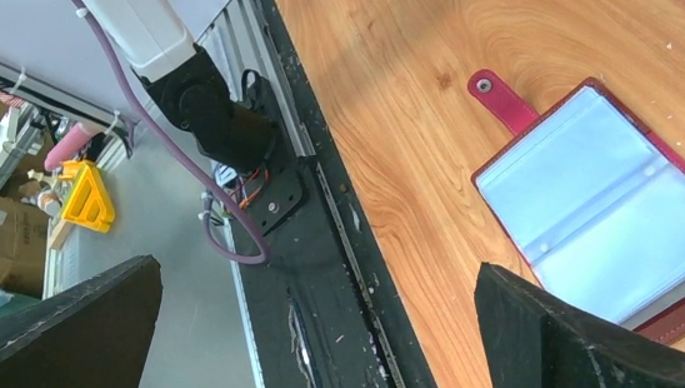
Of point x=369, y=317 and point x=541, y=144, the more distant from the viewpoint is point x=369, y=317.
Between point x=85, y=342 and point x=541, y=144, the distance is 31.1 cm.
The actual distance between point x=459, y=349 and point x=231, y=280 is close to 27.1 cm.
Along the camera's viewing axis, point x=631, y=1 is 35.1 cm out.
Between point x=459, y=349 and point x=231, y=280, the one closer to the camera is point x=459, y=349.
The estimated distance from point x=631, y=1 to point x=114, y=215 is 71.0 cm.
